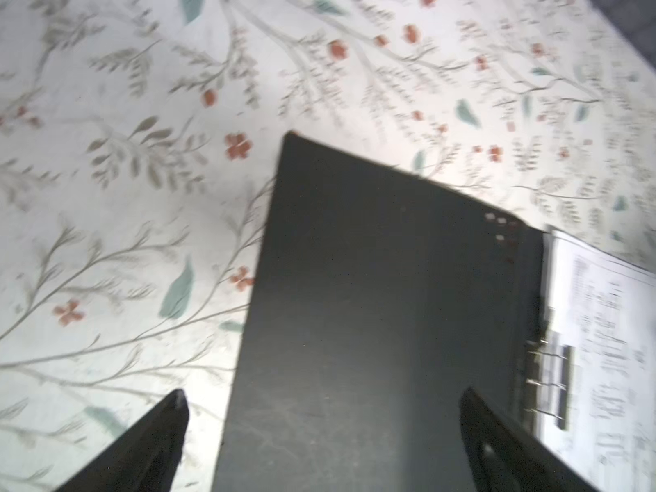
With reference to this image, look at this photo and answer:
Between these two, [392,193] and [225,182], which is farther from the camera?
[392,193]

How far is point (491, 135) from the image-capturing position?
26.4 centimetres

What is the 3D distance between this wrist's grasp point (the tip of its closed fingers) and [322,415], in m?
0.106

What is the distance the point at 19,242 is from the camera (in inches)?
5.31

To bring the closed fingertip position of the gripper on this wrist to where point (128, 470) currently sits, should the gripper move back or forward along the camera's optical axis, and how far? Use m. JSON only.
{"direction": "back", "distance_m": 0.028}

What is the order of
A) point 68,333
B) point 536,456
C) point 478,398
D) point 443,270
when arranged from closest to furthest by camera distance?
point 536,456 < point 478,398 < point 68,333 < point 443,270

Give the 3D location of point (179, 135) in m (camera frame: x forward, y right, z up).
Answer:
(0.164, -0.089, 0.062)

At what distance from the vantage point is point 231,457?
0.538 ft

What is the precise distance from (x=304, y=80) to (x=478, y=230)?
0.606 ft

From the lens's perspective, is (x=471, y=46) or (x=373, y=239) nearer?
(x=373, y=239)

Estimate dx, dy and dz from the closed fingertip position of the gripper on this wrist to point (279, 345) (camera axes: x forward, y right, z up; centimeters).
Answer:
(8.3, -2.9, -0.9)

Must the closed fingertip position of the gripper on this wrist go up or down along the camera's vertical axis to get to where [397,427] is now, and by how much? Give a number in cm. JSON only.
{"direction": "down", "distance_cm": 7.4}

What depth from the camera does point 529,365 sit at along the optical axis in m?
0.260

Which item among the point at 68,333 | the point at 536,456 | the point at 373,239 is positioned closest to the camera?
the point at 536,456

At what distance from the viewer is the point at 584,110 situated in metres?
0.323

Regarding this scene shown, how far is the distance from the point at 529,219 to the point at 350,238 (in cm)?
20.3

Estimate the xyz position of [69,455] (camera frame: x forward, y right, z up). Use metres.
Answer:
(0.138, -0.131, -0.099)

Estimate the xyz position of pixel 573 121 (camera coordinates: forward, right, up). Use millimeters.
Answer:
(314, 276, 131)

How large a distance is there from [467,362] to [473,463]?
16.3 centimetres

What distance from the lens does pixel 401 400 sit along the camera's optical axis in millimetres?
206

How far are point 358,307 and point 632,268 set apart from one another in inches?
14.86

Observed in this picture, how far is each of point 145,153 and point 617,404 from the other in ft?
1.667

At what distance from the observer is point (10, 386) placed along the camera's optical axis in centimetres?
13.1

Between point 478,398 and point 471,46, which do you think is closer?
point 478,398

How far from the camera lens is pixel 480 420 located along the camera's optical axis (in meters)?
0.083

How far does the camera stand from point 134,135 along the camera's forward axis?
15.5cm

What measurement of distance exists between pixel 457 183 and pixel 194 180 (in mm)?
210
